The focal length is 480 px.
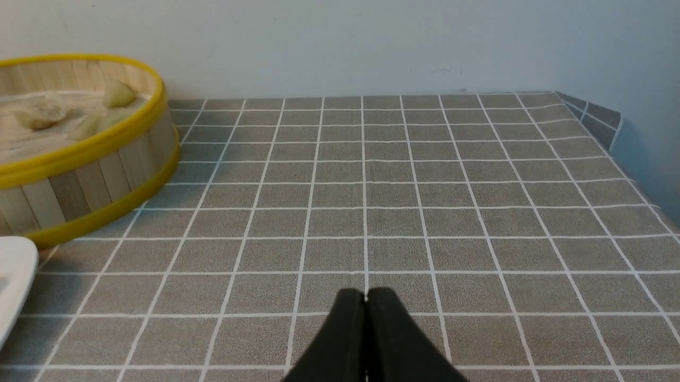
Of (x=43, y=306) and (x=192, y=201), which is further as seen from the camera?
(x=192, y=201)

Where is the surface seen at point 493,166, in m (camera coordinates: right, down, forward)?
(0.134, -0.031, 0.451)

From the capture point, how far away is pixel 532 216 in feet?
1.270

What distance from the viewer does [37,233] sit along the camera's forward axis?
1.193ft

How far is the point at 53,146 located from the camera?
1.444ft

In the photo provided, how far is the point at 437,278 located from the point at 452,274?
0.012 metres

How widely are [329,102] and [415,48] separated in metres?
0.119

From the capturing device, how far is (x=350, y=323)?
95 mm

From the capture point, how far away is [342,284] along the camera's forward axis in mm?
334

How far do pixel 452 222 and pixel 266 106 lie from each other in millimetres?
296

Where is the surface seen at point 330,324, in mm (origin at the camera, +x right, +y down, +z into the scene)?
(-4, 25, 95)

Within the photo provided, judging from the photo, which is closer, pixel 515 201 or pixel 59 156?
pixel 59 156

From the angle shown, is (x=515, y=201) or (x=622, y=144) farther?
(x=622, y=144)

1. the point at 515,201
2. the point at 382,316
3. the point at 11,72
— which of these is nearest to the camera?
the point at 382,316

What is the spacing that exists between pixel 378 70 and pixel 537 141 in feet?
0.666

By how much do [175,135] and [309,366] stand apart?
17.27 inches

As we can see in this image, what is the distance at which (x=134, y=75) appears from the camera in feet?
1.656

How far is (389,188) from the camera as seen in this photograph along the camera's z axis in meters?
0.430

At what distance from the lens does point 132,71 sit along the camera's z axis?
0.503m

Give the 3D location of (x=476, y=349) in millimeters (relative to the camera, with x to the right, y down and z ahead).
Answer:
(75, 89, 286)

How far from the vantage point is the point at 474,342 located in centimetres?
29.0

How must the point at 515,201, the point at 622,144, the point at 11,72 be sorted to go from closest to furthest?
1. the point at 515,201
2. the point at 11,72
3. the point at 622,144

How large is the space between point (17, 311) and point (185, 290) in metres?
0.097
